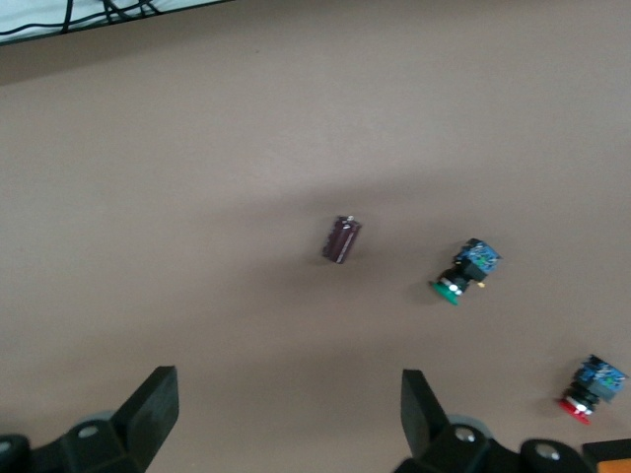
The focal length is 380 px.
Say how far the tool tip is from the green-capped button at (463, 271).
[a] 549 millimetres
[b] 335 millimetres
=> b
